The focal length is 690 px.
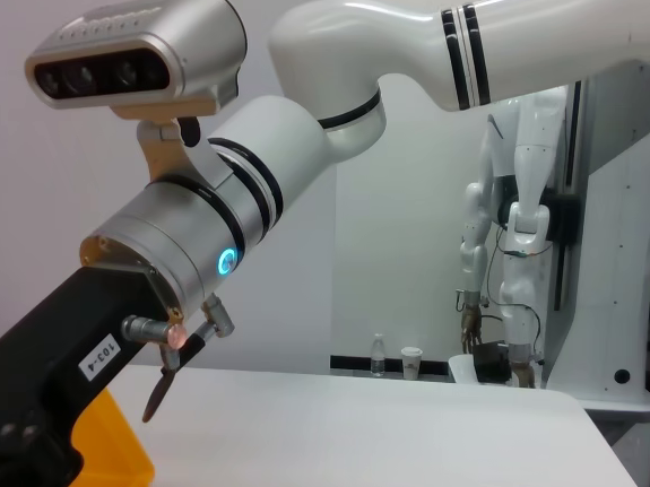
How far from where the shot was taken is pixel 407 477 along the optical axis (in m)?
0.540

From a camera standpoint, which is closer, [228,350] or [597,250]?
[228,350]

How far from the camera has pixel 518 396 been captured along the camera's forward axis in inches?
27.87

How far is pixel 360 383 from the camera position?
726 mm

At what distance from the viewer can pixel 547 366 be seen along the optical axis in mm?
1979

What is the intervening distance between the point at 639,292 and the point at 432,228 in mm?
928

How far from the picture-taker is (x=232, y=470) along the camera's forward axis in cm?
54.3

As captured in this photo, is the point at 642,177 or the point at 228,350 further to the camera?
the point at 642,177

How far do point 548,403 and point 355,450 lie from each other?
226mm

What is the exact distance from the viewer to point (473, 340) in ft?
7.802

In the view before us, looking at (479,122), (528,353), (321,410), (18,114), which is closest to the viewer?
(321,410)

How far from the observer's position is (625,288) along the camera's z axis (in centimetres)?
190.8

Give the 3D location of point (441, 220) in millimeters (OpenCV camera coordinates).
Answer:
(455, -88, 2690)

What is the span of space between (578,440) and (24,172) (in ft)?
2.064

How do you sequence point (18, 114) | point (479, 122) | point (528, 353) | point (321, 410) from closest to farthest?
1. point (321, 410)
2. point (18, 114)
3. point (528, 353)
4. point (479, 122)

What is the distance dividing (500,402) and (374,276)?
2.073m

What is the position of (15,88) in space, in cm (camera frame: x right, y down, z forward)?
(-33.3, -16.7, 75.0)

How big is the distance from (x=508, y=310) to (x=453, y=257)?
886 mm

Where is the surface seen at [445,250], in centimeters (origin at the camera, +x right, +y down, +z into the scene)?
(47.6, 2.7, 271.1)

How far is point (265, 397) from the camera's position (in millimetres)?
687

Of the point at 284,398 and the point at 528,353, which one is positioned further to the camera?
the point at 528,353

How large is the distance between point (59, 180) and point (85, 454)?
434mm

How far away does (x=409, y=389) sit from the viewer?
2.351ft
